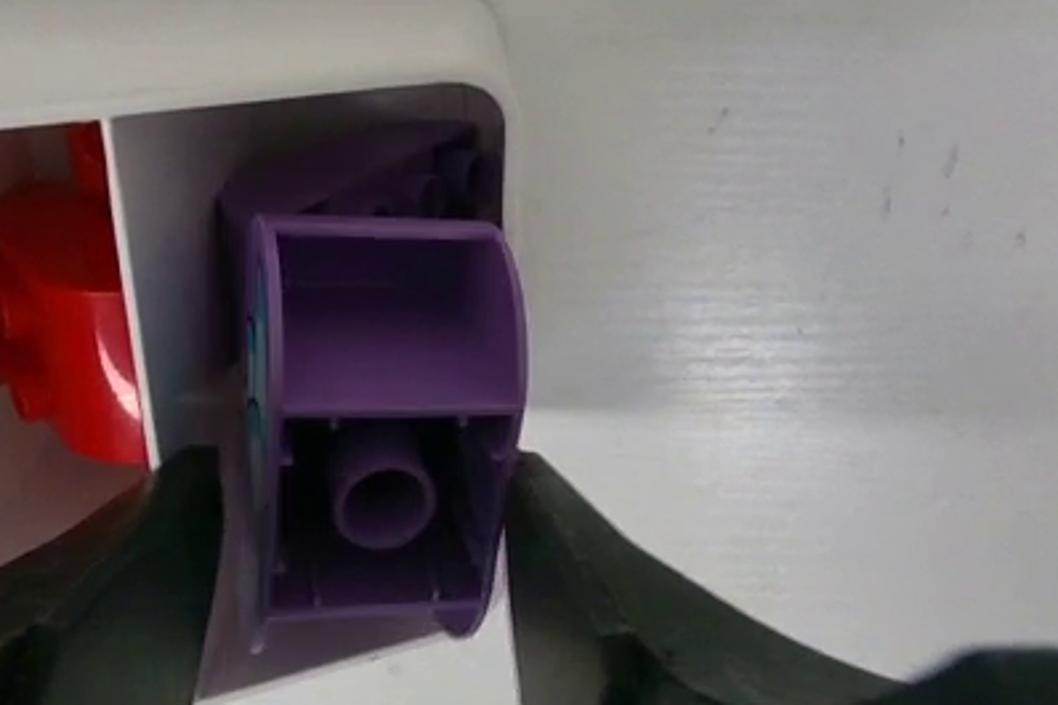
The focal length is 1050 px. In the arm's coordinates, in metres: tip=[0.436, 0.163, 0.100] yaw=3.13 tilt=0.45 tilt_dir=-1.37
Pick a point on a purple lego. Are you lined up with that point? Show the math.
Purple lego: pixel (384, 355)
Spot straight below the gripper: (357, 474)
Offset right in the picture ≈ 0.005 m
Offset up in the picture ≈ 0.023 m
Picture right, in the arm's axes = (cos(yaw), sin(yaw)) = (cos(3.13), sin(3.13)) = (-1.000, 0.012)
Picture up, in the arm's axes = (-sin(yaw), cos(yaw)) = (-0.012, -1.000)
Move = offset right × picture right + offset up × picture up = 0.005 × (-1.000, 0.012) + 0.023 × (-0.012, -1.000) = (-0.005, -0.023) m
New position = tip + move = (0.436, 0.163) + (-0.005, -0.023) = (0.431, 0.140) m
Distance to move = √((-0.005)² + (-0.023)²) = 0.024 m
Lined up (within 0.02 m)? 0.024 ≥ 0.02, so no
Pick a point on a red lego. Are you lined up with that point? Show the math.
Red lego: pixel (41, 254)
Spot straight below the gripper: (357, 474)
Offset right in the picture ≈ -0.056 m
Offset up in the picture ≈ 0.020 m
Picture right, in the arm's axes = (cos(yaw), sin(yaw)) = (cos(3.13), sin(3.13)) = (-1.000, 0.012)
Picture up, in the arm's axes = (-sin(yaw), cos(yaw)) = (-0.012, -1.000)
Move = offset right × picture right + offset up × picture up = -0.056 × (-1.000, 0.012) + 0.020 × (-0.012, -1.000) = (0.056, -0.021) m
New position = tip + move = (0.436, 0.163) + (0.056, -0.021) = (0.492, 0.142) m
Distance to move = √(0.056² + (-0.021)²) = 0.060 m
Lined up (within 0.02 m)? 0.060 ≥ 0.02, so no
